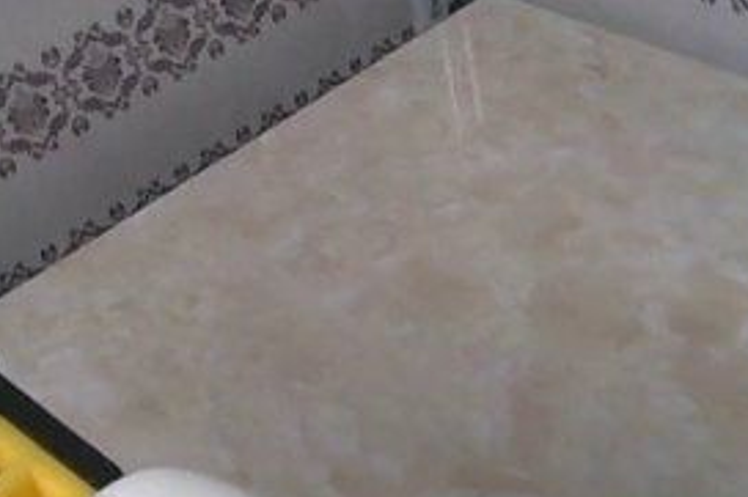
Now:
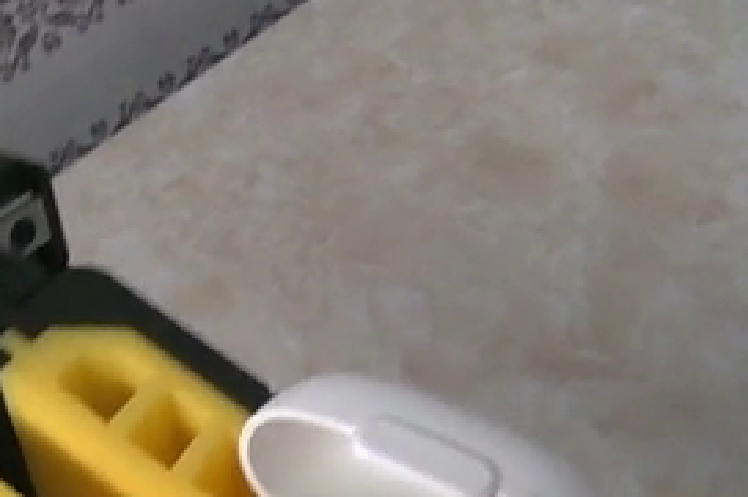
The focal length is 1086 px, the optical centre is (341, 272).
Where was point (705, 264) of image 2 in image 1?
[622, 386]
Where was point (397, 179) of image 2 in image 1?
[332, 303]
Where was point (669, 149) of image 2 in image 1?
[590, 279]
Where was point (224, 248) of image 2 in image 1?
[162, 365]
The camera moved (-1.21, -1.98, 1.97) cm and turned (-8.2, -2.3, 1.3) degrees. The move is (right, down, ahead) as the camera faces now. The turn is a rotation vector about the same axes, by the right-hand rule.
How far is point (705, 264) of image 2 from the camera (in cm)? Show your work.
Same point in image 1: (622, 386)
Lens distortion: small
With the camera's turn undone = (622, 386) rotated by (8.2, 2.3, -1.3) degrees = (669, 224)
Parallax in y = 224 - 264 = -40 px
Pixels from centre = 224 - 272 = -48 px
Depth = (focal length * move down - pixels from centre * move ahead) / parallax = (1086 * (-1.98) - (-48) * 1.97) / (-40) = (-2150.28 - (-94.56)) / (-40) = -2055.72 / (-40) = 51.4 cm
